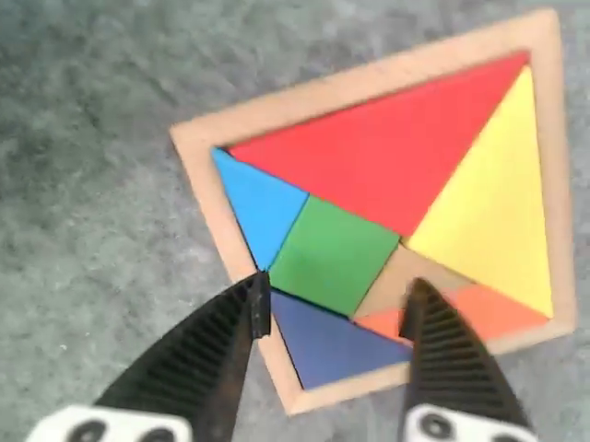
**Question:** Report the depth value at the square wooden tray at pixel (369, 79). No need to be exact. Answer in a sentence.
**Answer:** The estimated depth of the square wooden tray at pixel (369, 79) from the camera is 13 centimeters.

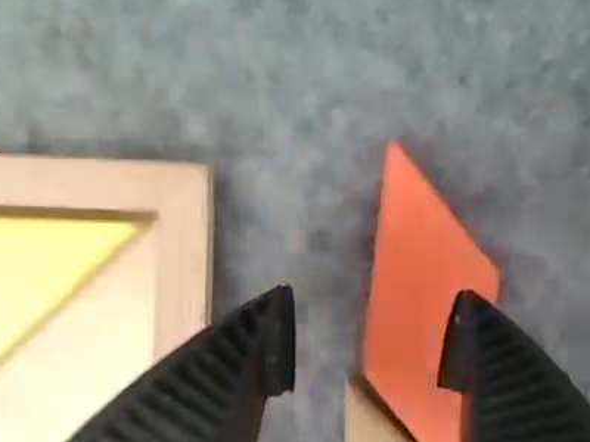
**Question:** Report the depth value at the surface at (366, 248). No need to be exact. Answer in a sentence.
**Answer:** The estimated depth of the surface at (366, 248) from the camera is 14 centimeters.

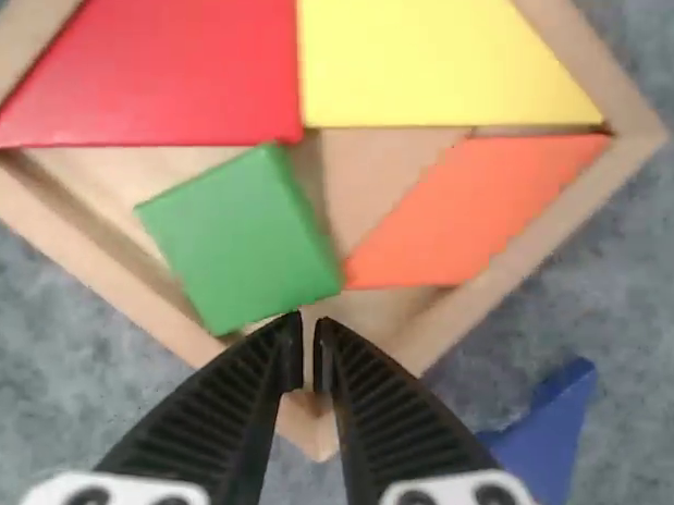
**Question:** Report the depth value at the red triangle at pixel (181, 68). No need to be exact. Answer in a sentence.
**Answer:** The estimated depth of the red triangle at pixel (181, 68) from the camera is 10 centimeters.

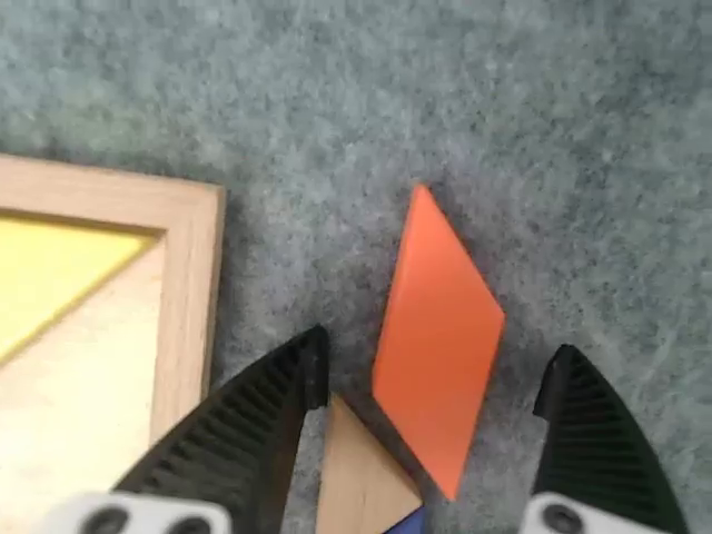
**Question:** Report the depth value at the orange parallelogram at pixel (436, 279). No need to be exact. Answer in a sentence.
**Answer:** The estimated depth of the orange parallelogram at pixel (436, 279) from the camera is 10 centimeters.

